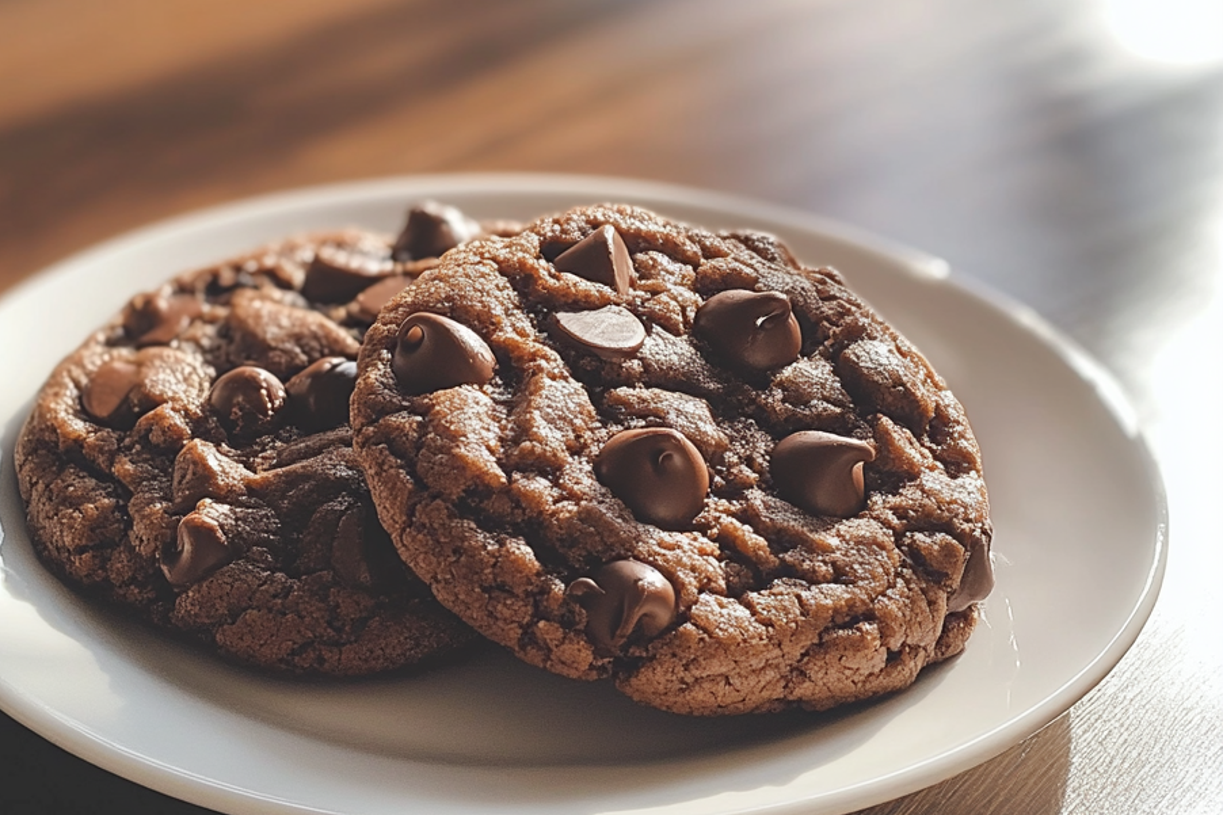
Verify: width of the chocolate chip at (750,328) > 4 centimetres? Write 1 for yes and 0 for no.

0

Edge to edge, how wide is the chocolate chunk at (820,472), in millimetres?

My estimate is 13 millimetres.

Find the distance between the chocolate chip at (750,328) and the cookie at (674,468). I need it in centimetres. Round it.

Around 3 centimetres.

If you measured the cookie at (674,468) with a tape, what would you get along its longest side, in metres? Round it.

I make the cookie at (674,468) about 0.09 metres.

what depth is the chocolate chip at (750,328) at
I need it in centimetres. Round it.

About 30 centimetres from the camera.

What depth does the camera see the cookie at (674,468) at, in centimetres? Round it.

The depth is 28 centimetres.

